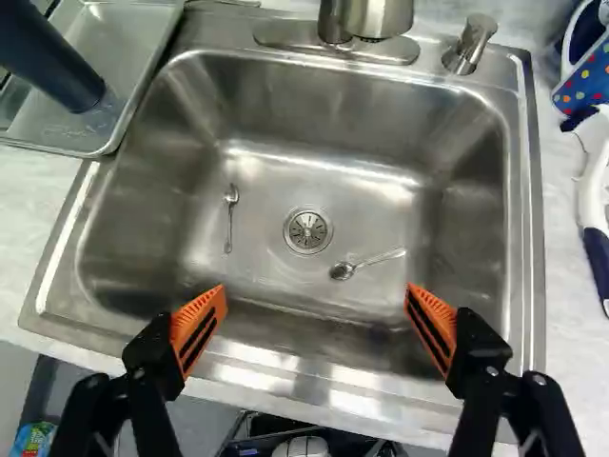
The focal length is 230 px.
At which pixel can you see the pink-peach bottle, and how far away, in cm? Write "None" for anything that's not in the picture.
None

Does the drain appear deeper in the image than the spot at pixel (104, 388)? Yes or no? Write "None" for anything that's not in the picture.
Yes

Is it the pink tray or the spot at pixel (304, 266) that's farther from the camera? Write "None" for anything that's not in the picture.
None

Compute the depth difference, the spot at pixel (461, 392) minus the spot at pixel (561, 407).
Around 2.9 cm

Where in the image do you see the faucet, and how far from the camera (in cm)? Write "None" for anything that's not in the picture.
(367, 18), 13.9 cm

The metal tray is how far from the camera? Write "None" for anything that's not in the picture.
Around 31.4 cm

